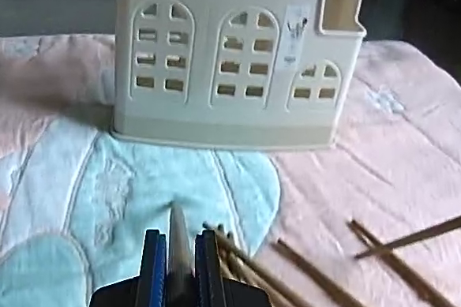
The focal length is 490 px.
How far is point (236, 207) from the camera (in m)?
0.343
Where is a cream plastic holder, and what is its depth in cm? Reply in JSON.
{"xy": [237, 51], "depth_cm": 35.3}
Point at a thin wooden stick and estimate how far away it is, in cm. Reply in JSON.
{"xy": [425, 290], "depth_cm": 28.2}
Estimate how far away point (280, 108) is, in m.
0.384
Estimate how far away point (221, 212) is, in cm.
33.4
